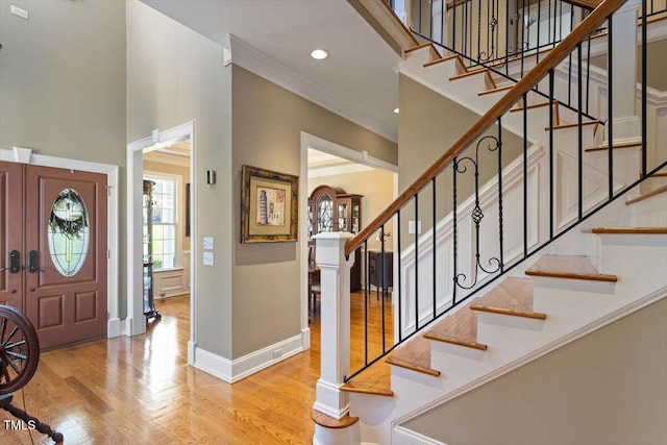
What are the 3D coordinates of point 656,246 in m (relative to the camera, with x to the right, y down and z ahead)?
(1.25, 0.09, 1.28)

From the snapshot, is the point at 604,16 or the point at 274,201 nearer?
the point at 604,16

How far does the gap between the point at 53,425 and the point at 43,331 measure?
6.16 feet

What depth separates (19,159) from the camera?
3.44 metres

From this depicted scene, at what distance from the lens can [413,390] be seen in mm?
1817

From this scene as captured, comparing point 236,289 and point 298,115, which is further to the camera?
point 298,115

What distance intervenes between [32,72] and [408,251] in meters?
4.42

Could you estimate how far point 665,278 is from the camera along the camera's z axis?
49.7 inches

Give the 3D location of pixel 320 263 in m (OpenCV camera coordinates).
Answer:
(-0.08, 0.25, 2.06)

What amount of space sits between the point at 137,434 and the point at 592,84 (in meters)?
4.27

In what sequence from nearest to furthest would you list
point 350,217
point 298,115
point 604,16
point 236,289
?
1. point 604,16
2. point 236,289
3. point 298,115
4. point 350,217

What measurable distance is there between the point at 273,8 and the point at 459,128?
1775 millimetres

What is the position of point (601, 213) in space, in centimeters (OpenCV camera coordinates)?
(163, -6, 200)

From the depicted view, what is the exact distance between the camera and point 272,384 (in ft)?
9.30

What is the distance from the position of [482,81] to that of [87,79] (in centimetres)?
441

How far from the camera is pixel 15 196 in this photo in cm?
342

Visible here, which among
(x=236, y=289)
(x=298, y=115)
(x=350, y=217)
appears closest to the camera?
(x=236, y=289)

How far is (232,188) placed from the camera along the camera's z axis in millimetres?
2922

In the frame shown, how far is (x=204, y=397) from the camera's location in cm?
260

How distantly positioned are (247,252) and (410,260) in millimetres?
1497

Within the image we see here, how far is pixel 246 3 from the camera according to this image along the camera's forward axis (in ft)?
7.64

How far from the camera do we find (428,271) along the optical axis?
2.99 m

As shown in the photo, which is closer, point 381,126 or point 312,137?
point 312,137
